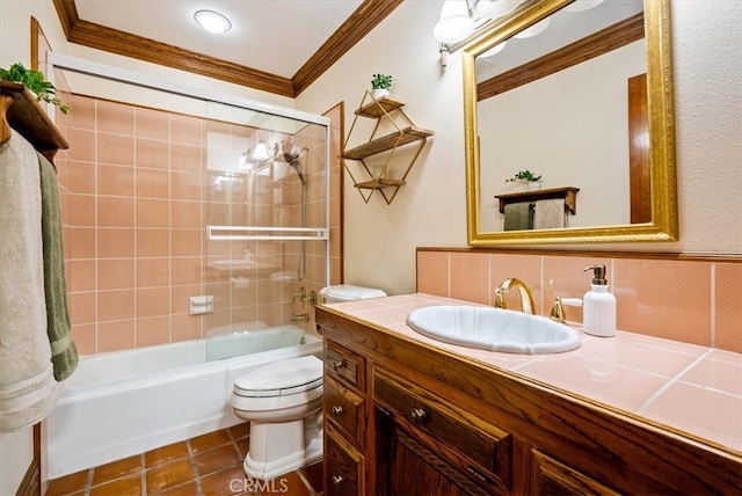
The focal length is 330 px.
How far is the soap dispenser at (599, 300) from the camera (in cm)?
88.1
